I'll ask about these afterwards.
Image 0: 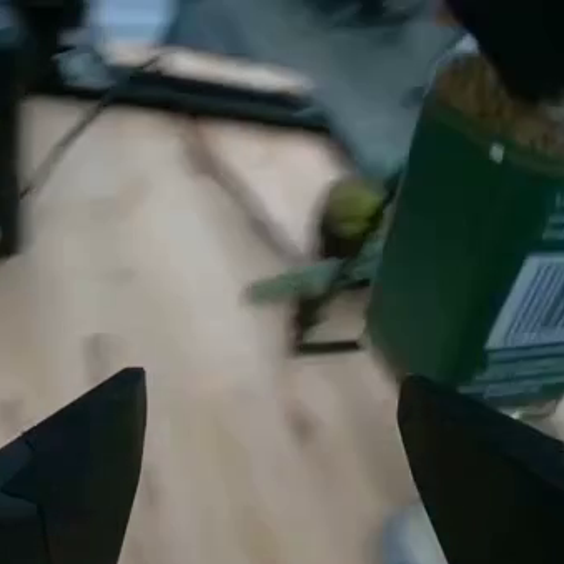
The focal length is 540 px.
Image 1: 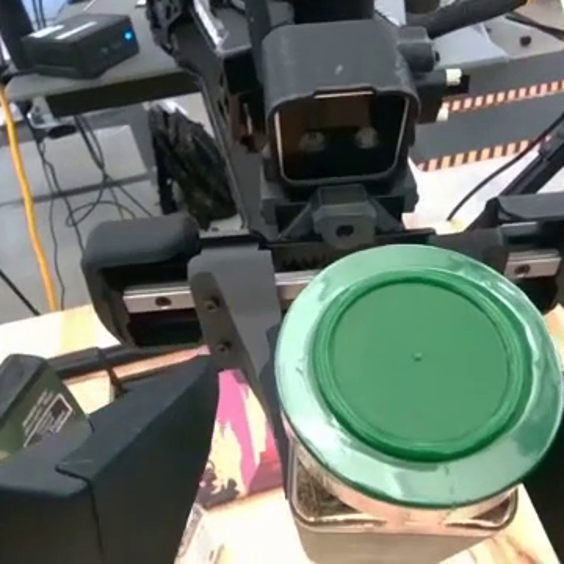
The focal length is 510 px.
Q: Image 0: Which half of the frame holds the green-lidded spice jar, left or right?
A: Right.
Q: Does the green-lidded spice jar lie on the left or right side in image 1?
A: Right.
